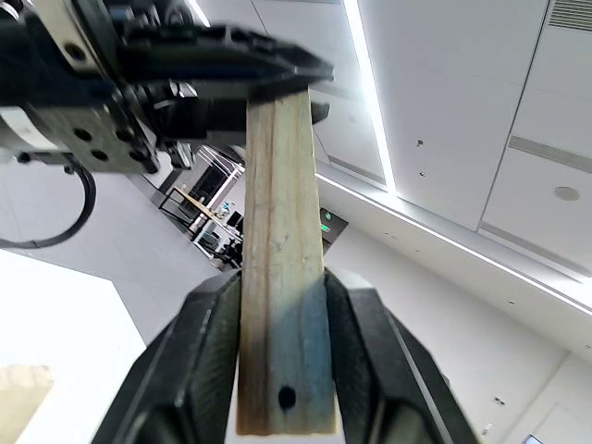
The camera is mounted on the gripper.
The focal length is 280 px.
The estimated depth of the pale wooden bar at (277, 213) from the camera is 105 millimeters.
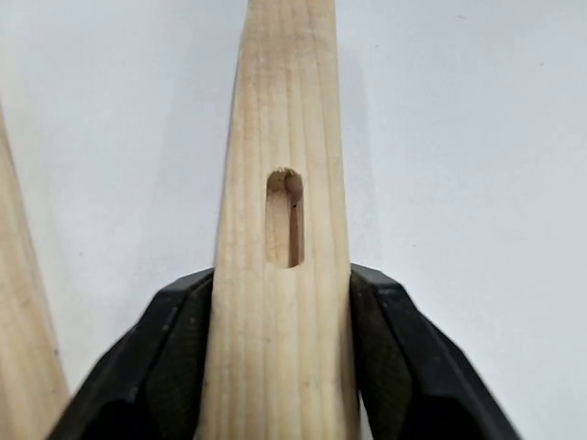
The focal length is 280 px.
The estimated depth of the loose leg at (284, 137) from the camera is 94 millimeters.
